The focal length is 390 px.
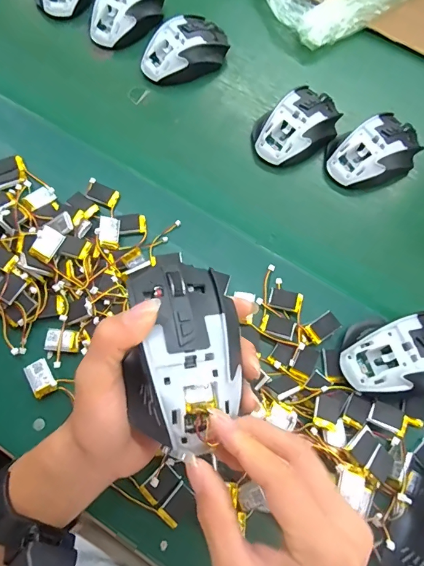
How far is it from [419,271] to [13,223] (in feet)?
1.47

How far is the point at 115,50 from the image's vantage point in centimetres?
52.6

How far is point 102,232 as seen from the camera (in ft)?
1.29

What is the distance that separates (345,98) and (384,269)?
0.796 ft

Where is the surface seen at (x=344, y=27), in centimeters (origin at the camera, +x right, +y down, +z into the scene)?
(17.7, -34.3, 54.0)

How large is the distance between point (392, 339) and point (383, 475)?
116 millimetres

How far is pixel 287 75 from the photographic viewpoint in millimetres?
534

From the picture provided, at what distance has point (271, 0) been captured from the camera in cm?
54.4

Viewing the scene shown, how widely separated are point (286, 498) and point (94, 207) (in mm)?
340

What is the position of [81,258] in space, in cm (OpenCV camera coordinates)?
(-12.7, -2.4, 37.7)

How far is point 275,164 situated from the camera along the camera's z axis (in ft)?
1.53

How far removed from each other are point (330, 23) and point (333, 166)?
21.6 cm

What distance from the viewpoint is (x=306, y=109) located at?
45.6 centimetres

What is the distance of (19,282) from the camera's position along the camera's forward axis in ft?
1.20

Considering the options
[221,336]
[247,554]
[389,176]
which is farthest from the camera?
[389,176]

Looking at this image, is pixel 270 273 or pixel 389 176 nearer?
pixel 270 273

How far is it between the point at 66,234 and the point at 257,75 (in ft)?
1.09

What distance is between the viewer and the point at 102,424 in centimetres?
22.2

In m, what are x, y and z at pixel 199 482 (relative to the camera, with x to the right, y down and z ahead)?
(-0.007, 0.107, 0.207)

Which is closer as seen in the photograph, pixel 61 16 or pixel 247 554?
pixel 247 554

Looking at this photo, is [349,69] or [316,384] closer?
[316,384]

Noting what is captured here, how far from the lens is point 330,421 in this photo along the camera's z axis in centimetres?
33.3

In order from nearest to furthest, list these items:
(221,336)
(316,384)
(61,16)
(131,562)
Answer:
(221,336), (316,384), (131,562), (61,16)
